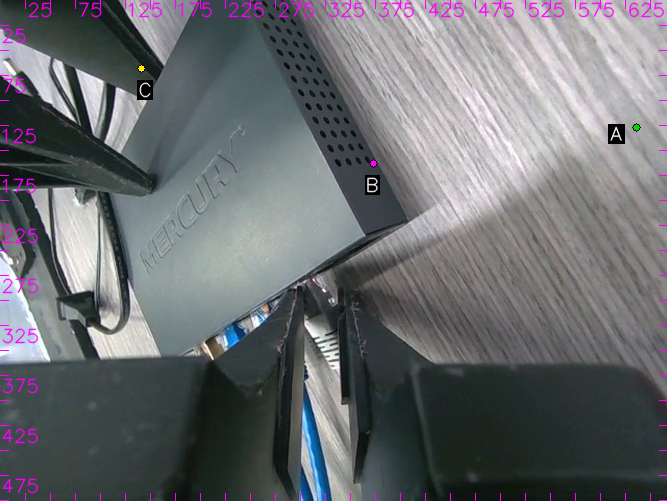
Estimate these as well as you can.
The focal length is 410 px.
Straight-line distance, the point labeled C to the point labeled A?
Around 17.9 centimeters.
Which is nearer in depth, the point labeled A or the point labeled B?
The point labeled A.
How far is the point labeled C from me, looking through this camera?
Around 17.3 centimeters.
